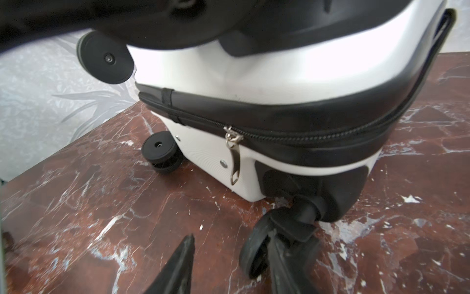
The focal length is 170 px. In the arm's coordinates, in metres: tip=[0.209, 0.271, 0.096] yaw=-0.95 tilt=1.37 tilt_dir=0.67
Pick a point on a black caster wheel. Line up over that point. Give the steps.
Black caster wheel: pixel (162, 153)
Going straight down, the gripper lands at: (244, 274)
Gap right in the picture ~ -0.118 m
Gap up in the picture ~ 0.160 m
Picture right, in the arm's axes = (cos(yaw), sin(yaw)) = (cos(-0.95), sin(-0.95)) = (0.582, -0.813)
Picture up, in the arm's axes = (-sin(yaw), cos(yaw)) = (0.813, 0.582)
Move = gap right * picture right + gap up * picture up = -0.118 * (0.582, -0.813) + 0.160 * (0.813, 0.582) = (0.061, 0.189) m
Goal = tip + move = (0.209, 0.271) + (0.061, 0.189) = (0.270, 0.460) m
Length of the move = sqrt(0.061**2 + 0.189**2) = 0.199 m
Lined up before the move (within 0.02 m)? 0.199 >= 0.02, so no
